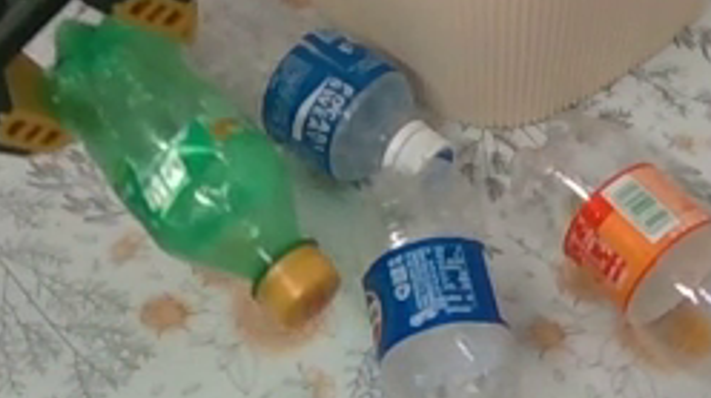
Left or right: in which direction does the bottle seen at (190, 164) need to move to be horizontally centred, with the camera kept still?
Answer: right
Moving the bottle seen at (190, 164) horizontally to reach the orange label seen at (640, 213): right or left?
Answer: right
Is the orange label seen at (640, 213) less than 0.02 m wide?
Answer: No
